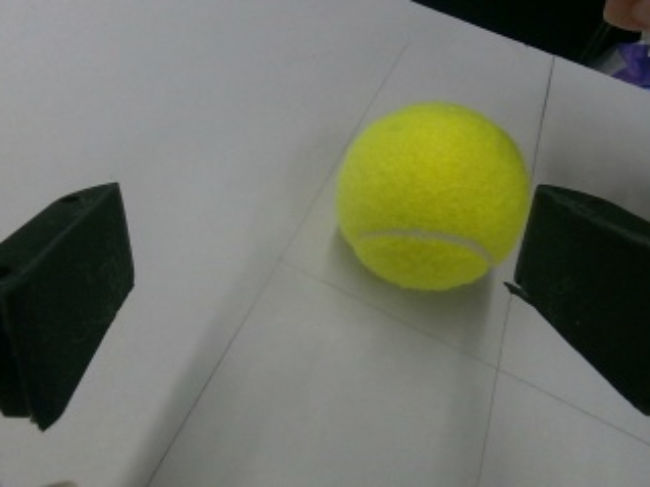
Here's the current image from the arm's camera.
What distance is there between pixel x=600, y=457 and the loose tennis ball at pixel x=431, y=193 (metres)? ~0.114 metres
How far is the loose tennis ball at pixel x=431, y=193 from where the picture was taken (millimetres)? Roughly 135 millimetres.
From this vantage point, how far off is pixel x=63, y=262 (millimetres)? 68 millimetres or so.
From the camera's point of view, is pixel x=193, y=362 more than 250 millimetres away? No.
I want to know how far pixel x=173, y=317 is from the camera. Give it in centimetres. 15.2 centimetres or so.
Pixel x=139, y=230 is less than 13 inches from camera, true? Yes.
